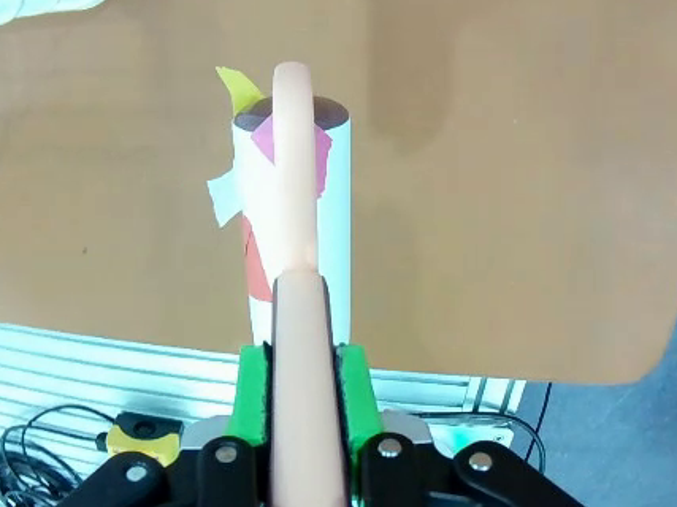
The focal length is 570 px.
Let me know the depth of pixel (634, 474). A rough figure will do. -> 1.66 metres
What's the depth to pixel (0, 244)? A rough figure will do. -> 0.43 metres
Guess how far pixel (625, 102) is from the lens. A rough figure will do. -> 0.33 metres
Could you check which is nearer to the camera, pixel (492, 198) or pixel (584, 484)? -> Pixel (492, 198)
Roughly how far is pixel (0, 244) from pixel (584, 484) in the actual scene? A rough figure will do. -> 1.84 metres
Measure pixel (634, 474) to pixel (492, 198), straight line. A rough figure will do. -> 1.75 metres
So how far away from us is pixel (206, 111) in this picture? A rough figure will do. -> 0.36 metres
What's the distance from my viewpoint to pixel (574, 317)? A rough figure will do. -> 0.40 metres
